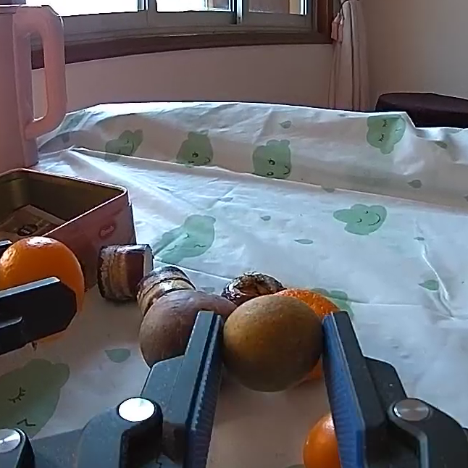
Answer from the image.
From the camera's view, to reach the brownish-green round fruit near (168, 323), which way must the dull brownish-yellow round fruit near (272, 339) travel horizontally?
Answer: left
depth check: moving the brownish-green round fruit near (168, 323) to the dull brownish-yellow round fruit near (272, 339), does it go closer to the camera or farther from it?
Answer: closer
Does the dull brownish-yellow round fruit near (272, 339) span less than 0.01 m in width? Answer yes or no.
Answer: No.
